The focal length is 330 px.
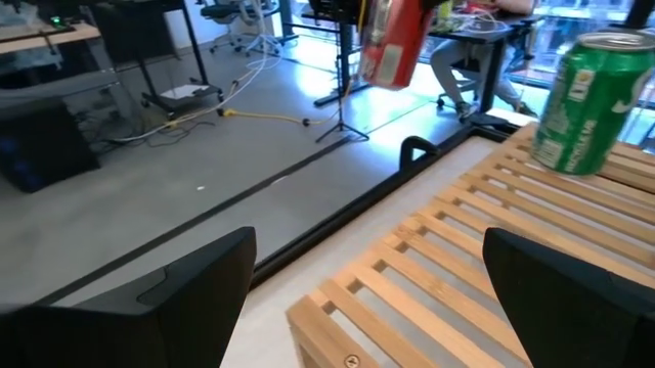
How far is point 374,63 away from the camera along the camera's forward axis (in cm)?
35.9

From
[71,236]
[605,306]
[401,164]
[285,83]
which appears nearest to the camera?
[605,306]

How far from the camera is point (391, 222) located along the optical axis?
0.535 metres

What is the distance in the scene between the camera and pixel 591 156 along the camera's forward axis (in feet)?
1.003

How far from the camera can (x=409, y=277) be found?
24.1 centimetres

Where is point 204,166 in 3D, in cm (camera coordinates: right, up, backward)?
(-90.1, 14.9, -235.9)

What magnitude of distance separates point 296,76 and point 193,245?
100.58 inches

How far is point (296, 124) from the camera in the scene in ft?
9.092

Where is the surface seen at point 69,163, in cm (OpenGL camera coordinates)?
(-186.8, 17.1, -234.0)

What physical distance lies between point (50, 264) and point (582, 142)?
2.222 m

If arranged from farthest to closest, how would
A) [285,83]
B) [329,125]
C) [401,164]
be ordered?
[285,83]
[329,125]
[401,164]

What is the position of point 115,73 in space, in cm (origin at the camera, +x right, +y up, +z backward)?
(-181.8, 96.3, -276.7)

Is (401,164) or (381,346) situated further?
(401,164)

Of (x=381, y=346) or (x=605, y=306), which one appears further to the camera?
(x=381, y=346)

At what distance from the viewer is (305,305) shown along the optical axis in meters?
0.225

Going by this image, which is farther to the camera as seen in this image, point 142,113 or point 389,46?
point 142,113

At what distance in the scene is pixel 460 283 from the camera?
0.263 metres

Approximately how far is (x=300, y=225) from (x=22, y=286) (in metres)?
1.368

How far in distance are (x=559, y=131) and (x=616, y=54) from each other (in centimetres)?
7.1

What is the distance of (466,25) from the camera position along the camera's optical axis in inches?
77.53

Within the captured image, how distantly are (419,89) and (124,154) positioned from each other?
2.671m

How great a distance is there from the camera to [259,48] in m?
4.568

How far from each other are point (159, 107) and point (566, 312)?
12.123 ft
